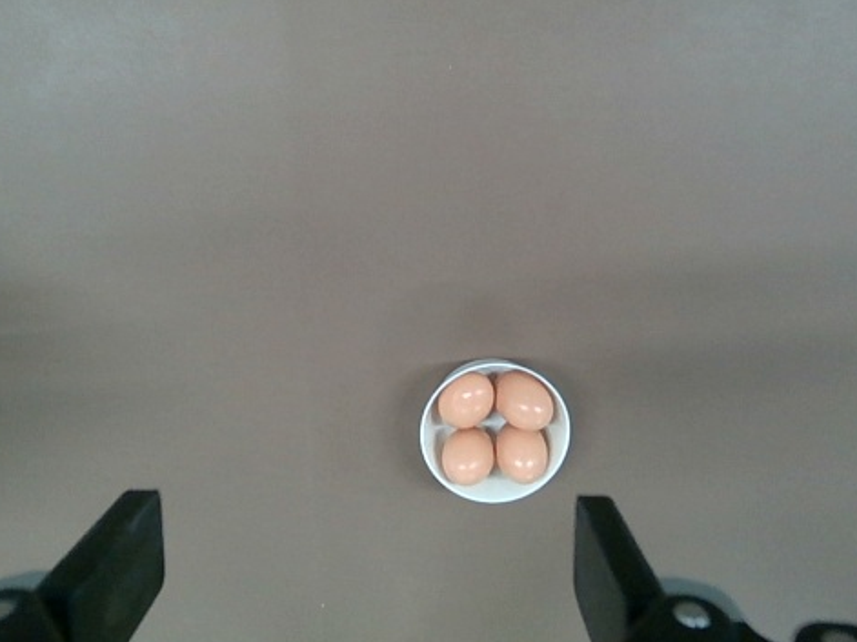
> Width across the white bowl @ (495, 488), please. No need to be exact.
0.12 m
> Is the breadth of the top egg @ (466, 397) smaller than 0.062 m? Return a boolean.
True
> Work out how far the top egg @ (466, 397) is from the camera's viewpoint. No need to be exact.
0.55 m
